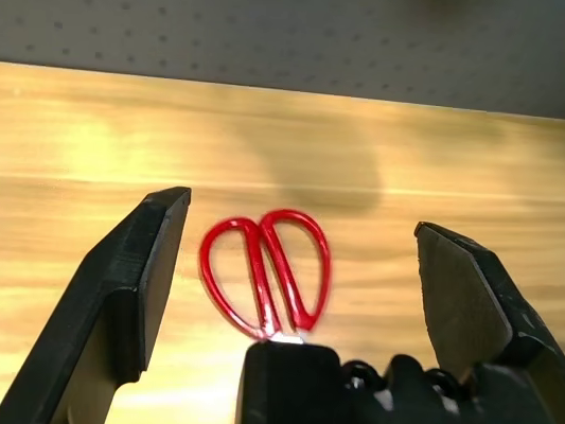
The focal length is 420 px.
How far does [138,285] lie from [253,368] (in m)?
0.028

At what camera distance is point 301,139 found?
1.112 ft

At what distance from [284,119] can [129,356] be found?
284 mm

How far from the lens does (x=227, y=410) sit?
23.8 cm

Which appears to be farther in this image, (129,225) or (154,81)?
(154,81)

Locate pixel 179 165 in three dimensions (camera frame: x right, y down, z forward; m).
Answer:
(-0.077, -0.034, 0.310)

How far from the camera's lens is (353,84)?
0.363 meters

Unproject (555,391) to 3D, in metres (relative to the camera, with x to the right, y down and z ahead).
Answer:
(0.046, 0.030, 0.071)

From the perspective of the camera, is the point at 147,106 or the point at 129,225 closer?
the point at 129,225

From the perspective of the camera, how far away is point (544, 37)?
350 mm

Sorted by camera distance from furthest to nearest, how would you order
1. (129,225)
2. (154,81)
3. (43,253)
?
(154,81) > (43,253) > (129,225)

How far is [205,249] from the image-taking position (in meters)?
0.272

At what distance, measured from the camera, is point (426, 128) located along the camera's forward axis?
0.367 m

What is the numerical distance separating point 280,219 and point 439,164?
0.489 ft

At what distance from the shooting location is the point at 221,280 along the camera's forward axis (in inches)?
10.75

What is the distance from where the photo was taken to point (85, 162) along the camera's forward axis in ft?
0.986

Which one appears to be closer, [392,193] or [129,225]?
[129,225]

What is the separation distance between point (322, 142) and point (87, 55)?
0.188 metres

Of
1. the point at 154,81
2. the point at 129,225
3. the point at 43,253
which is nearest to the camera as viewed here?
the point at 129,225

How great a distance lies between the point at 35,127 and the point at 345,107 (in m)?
0.247

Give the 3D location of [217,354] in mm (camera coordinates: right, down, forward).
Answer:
(-39, 85, 251)

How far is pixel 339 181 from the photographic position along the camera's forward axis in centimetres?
32.5

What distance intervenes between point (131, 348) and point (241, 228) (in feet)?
0.669
